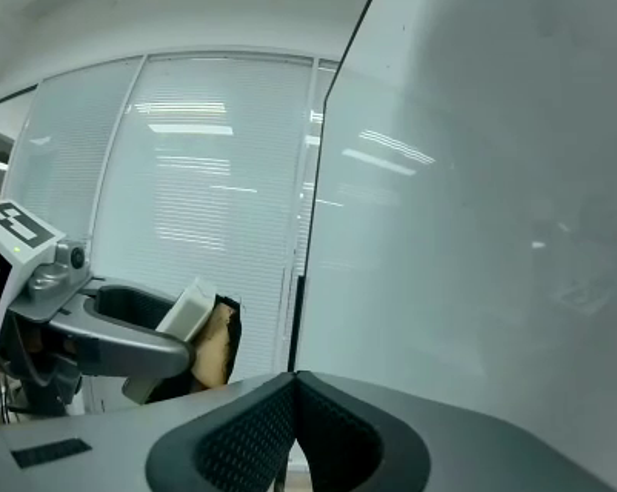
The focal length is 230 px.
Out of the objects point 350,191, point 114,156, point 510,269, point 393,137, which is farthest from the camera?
point 114,156

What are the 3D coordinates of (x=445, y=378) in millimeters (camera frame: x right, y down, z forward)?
(94, 91, 133)

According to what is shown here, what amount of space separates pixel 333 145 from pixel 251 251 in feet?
1.795

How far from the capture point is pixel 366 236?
29.4 cm

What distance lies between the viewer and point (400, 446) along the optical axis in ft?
0.165

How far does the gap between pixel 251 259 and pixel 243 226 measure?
13.4 cm

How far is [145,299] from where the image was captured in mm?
183

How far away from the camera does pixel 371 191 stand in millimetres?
294

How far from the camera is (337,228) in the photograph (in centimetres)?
41.3

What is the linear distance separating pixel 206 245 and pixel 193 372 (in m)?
0.834

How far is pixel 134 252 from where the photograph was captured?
86.1 cm

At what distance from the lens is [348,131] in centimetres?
41.3

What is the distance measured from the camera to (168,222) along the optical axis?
890 millimetres

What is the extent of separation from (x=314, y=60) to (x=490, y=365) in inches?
50.50

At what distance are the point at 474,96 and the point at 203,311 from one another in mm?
248

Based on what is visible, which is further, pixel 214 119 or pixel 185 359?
pixel 214 119

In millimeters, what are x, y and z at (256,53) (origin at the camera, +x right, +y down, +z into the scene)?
(-251, -944, 938)

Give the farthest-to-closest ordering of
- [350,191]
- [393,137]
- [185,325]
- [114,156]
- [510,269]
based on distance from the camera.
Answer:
[114,156] > [350,191] > [393,137] > [185,325] > [510,269]

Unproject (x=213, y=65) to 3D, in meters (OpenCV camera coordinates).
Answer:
(-0.468, -0.901, 0.944)

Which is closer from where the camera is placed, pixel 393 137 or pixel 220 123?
pixel 393 137

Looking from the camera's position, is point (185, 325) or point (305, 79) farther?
point (305, 79)

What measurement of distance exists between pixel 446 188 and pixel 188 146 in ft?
3.514

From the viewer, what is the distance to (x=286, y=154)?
946 mm
